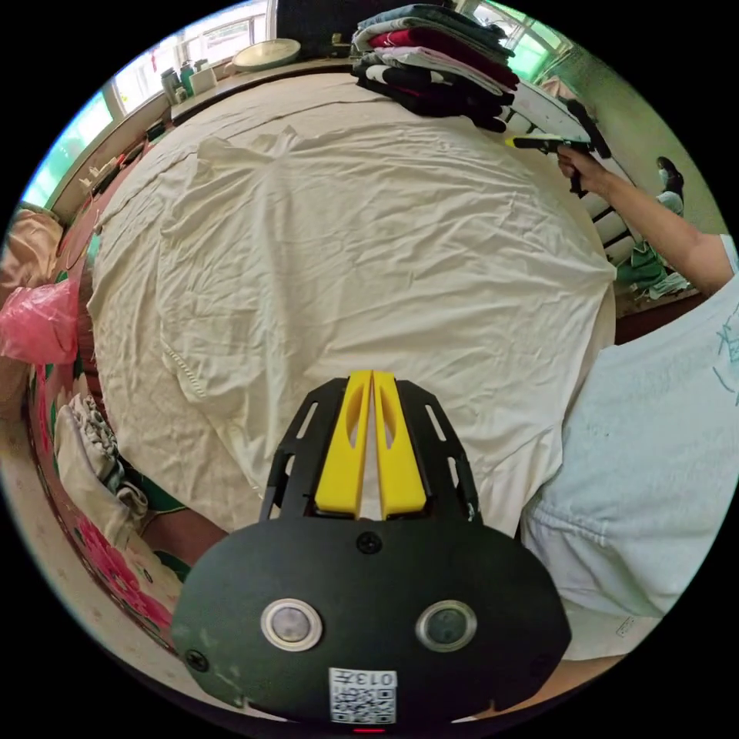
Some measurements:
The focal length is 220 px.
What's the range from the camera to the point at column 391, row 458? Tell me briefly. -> I'd say 7.4 cm.
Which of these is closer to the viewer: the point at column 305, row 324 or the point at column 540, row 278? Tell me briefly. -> The point at column 305, row 324, it seems.
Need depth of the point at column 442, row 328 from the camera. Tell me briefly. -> Maybe 20.1 cm.
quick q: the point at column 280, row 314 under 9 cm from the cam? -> no
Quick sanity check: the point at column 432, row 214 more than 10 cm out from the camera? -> yes
